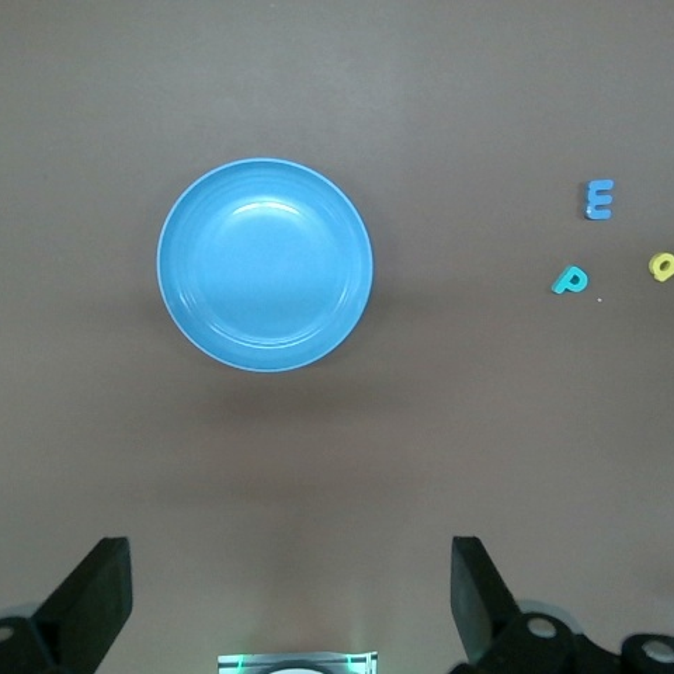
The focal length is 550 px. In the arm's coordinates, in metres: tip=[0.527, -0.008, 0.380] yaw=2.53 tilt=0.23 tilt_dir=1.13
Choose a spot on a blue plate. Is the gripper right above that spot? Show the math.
Blue plate: at (264, 256)
Where the gripper would land: (299, 285)
Error right in the image ≈ -0.032 m
Error up in the image ≈ 0.030 m
Image right, in the arm's axes = (cos(yaw), sin(yaw)) = (cos(2.53), sin(2.53)) = (-0.819, 0.574)
Image up, in the arm's axes = (-sin(yaw), cos(yaw)) = (-0.574, -0.819)
Move = error right × image right + error up × image up = -0.032 × (-0.819, 0.574) + 0.030 × (-0.574, -0.819) = (0.009, -0.043) m
Goal = tip + move = (0.527, -0.008) + (0.009, -0.043) = (0.536, -0.051) m
Distance to move = √(0.009² + (-0.043)²) = 0.044 m
Lined up (within 0.02 m)? 0.044 ≥ 0.02, so no
